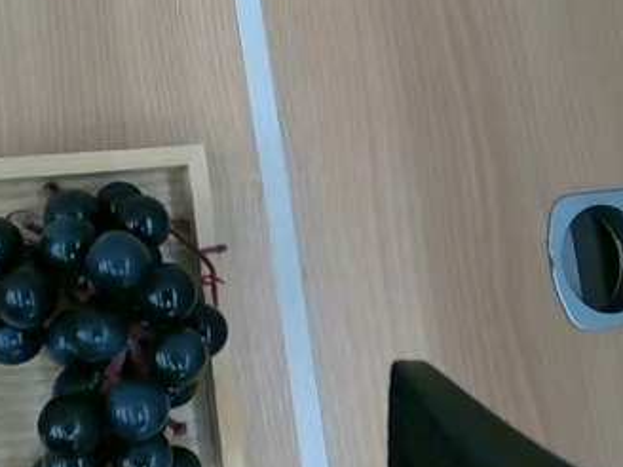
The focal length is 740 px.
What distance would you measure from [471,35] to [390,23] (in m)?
0.045

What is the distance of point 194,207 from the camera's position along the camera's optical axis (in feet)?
0.949

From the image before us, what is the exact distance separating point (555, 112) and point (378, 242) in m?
0.121

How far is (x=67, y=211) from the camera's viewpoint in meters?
0.260

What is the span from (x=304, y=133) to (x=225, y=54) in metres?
0.051

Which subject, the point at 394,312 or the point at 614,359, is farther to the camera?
the point at 614,359

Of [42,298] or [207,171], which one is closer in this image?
[42,298]

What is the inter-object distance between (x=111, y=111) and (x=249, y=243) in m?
0.082

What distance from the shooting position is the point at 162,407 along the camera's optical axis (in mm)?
241

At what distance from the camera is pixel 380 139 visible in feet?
1.135

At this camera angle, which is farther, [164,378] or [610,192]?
[610,192]

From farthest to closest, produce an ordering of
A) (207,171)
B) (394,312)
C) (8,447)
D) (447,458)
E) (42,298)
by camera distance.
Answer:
1. (394,312)
2. (207,171)
3. (8,447)
4. (42,298)
5. (447,458)

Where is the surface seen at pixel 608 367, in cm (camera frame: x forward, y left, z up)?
(37.8, -14.7, -6.6)

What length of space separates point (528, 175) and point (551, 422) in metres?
0.120

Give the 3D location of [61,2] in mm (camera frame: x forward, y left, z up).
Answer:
(300, 106, 98)

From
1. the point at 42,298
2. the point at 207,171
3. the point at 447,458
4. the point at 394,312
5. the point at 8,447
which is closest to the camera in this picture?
the point at 447,458

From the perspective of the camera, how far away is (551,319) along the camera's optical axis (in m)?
0.369

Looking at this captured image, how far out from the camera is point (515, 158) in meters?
0.370

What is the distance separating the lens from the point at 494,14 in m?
0.374

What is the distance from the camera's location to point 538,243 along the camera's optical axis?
371mm

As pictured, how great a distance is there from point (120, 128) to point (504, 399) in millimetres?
216

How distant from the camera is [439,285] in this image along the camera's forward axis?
0.350 meters

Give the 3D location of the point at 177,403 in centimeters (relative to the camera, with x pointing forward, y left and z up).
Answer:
(27.2, 5.0, -6.2)
